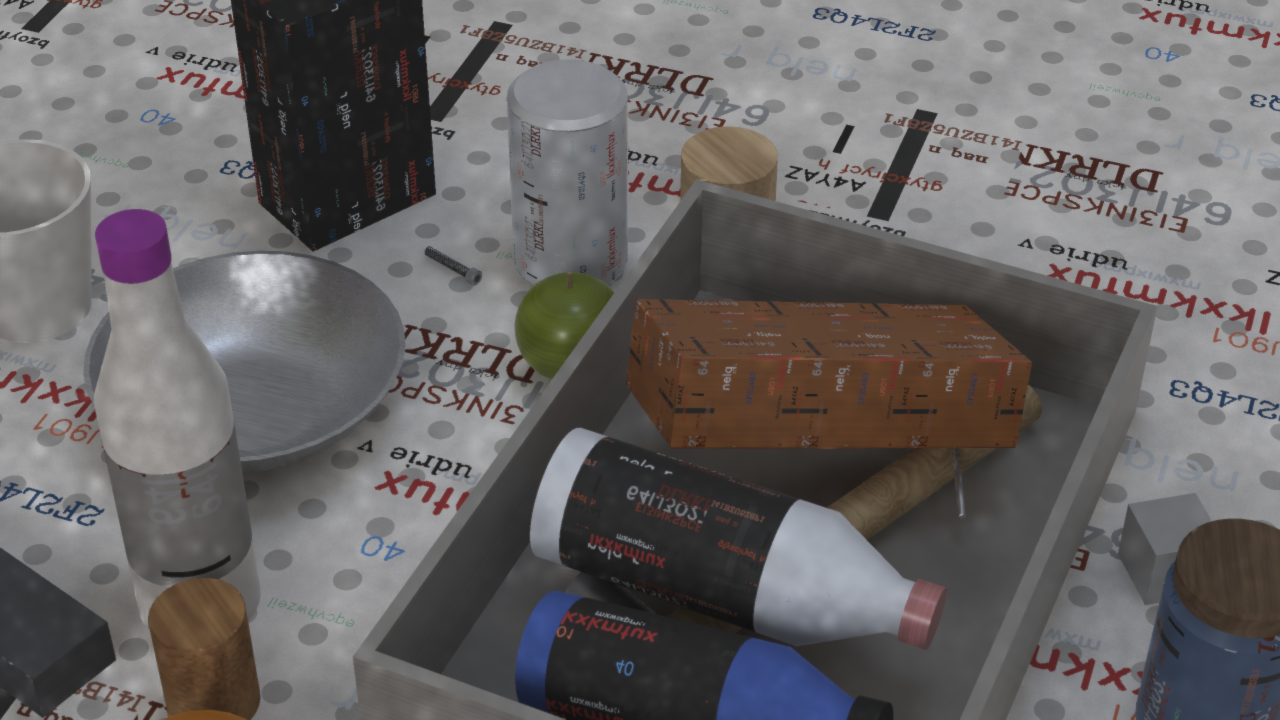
Length of the box at (824, 375)?
(1) 199 millimeters
(2) 421 millimeters
(3) 289 millimeters
Answer:
(1)
From the can at (568, 170), how far is the box at (824, 375)?
(1) 150 millimeters
(2) 220 millimeters
Answer:
(2)
From this photo, how wide is the can at (568, 170)?
(1) 65 millimeters
(2) 24 millimeters
(3) 39 millimeters
Answer:
(1)
What's the distance between the drill bit at (958, 484) and the cylinder at (204, 648)?
(1) 197 millimeters
(2) 384 millimeters
Answer:
(2)
